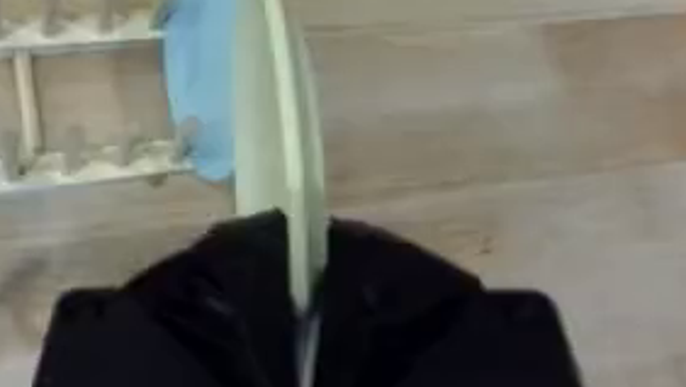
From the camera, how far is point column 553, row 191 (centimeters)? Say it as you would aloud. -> Fifty centimetres.
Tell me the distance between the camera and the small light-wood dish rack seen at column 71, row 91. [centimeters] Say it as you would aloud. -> Forty-three centimetres.
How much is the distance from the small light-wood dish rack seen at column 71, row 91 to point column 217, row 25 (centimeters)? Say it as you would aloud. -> Ten centimetres.
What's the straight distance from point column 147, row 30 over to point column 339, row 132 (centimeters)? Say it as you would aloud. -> Eleven centimetres.
